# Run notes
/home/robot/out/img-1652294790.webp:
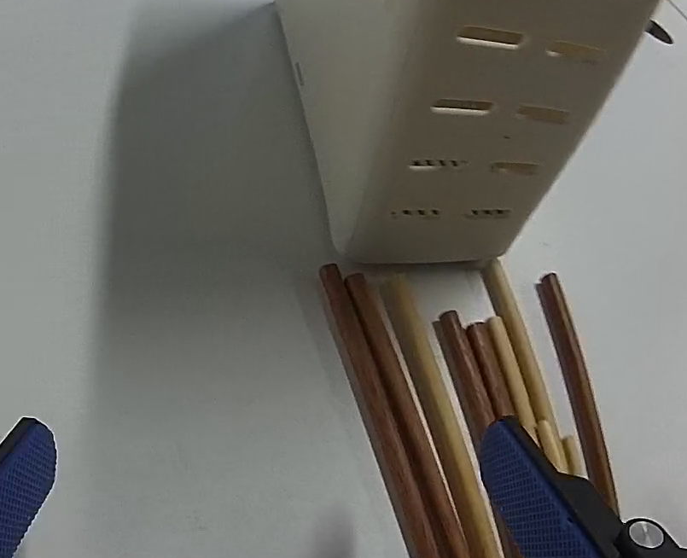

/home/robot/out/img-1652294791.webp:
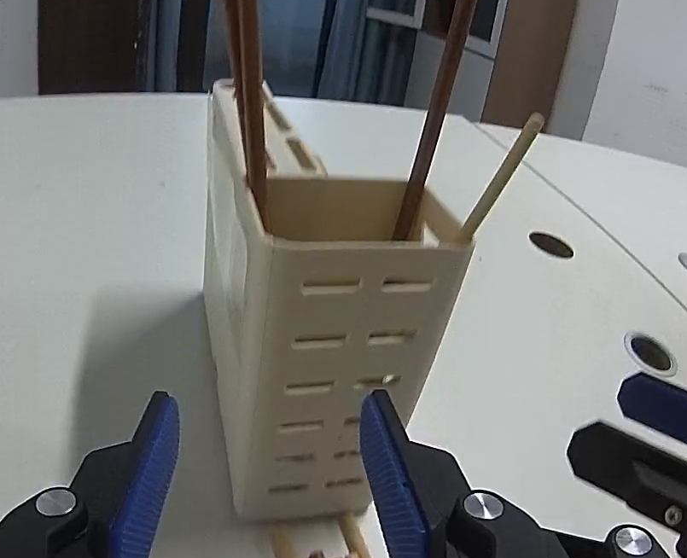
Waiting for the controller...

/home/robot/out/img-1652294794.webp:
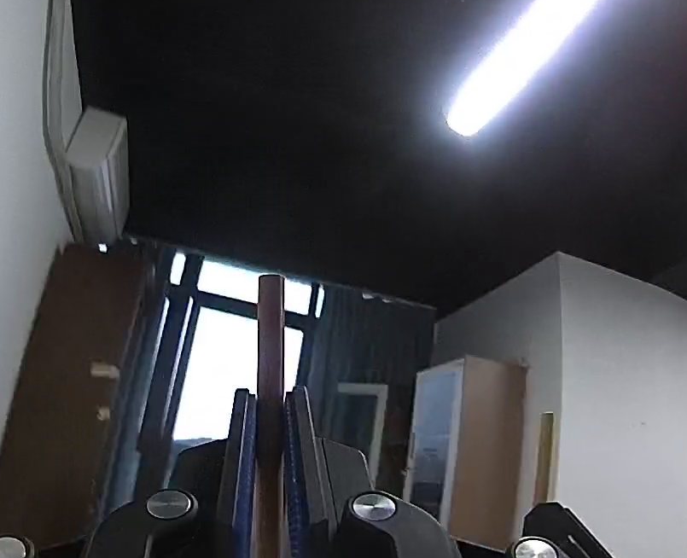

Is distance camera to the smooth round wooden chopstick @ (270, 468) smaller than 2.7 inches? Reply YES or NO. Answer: NO
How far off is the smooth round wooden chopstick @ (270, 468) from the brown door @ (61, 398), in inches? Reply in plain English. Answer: In the real scene, the brown door @ (61, 398) and the smooth round wooden chopstick @ (270, 468) are separated by 82.8 inches, point to point.
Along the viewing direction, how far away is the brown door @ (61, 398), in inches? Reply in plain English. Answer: Measured from the camera, the brown door @ (61, 398) is 72.7 inches away.
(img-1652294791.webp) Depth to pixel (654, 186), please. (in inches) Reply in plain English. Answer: The scene depth at pixel (654, 186) is 35.2 inches.
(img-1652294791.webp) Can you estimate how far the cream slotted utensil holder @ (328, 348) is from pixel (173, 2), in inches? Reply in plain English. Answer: In the real scene, pixel (173, 2) and the cream slotted utensil holder @ (328, 348) are separated by 118.2 inches, point to point.
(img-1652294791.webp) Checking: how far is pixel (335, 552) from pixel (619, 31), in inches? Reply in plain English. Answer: Pixel (335, 552) and pixel (619, 31) are 89.3 inches apart.
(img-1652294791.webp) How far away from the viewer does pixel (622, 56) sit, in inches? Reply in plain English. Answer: Pixel (622, 56) is at a depth of 73.1 inches.
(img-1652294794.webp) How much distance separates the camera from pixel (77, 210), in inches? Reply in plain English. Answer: The camera sees pixel (77, 210) at a depth of 82.9 inches.
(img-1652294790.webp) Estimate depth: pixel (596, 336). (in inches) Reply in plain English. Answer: In camera coordinates, pixel (596, 336) has a depth of 6.0 inches.
